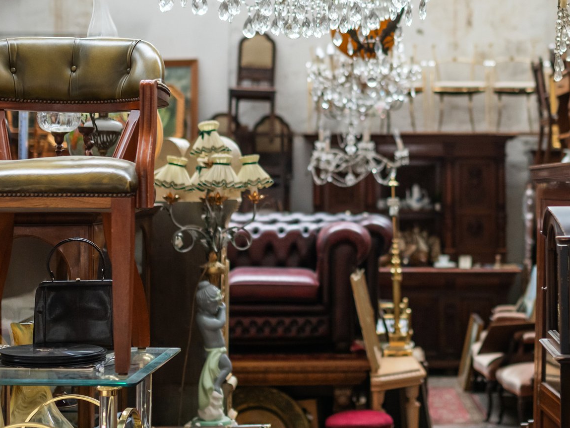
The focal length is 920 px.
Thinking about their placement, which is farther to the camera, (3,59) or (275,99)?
(275,99)

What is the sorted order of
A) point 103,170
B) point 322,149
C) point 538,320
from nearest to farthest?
1. point 103,170
2. point 538,320
3. point 322,149

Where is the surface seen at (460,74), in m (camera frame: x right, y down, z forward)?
(1.86, -1.48, 9.59)

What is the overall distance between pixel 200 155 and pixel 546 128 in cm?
550

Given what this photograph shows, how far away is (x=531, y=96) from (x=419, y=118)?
120 cm

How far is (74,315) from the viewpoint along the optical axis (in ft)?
8.42

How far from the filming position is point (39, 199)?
251cm

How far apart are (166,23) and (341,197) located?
8.83 feet

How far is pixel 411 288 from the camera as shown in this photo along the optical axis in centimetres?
897

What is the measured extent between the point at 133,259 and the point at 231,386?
67.7 inches

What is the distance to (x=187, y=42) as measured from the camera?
32.2ft

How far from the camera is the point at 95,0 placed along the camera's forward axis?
5.20m

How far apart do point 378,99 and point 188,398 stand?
149 inches

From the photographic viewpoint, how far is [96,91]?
301cm

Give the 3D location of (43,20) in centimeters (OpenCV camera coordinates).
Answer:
(-257, -207, 994)

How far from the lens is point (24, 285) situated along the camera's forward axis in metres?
3.58

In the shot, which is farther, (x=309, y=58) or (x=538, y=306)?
(x=309, y=58)

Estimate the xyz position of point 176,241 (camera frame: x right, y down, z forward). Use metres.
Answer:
(-0.46, 0.11, 4.00)

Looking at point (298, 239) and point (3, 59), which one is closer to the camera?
point (3, 59)

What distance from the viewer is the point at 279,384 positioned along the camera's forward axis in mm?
5344

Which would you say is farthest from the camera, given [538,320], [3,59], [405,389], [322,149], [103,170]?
[322,149]

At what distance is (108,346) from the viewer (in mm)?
2572

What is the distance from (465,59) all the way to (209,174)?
623cm
